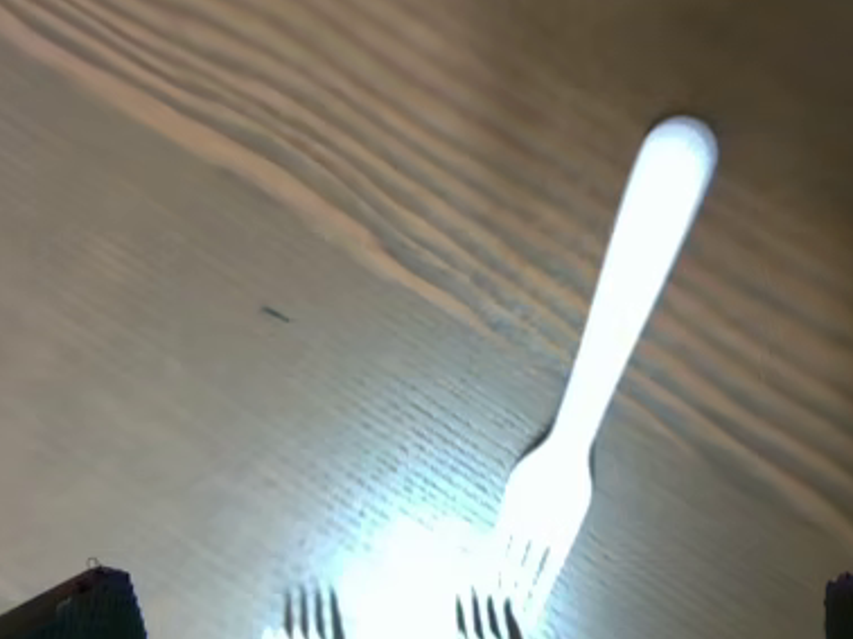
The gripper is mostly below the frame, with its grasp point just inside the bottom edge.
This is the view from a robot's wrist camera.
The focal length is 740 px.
Question: The gripper tips — how far from the white fork @ column 547, row 488? Measure in millimeters.
Answer: 145 millimeters

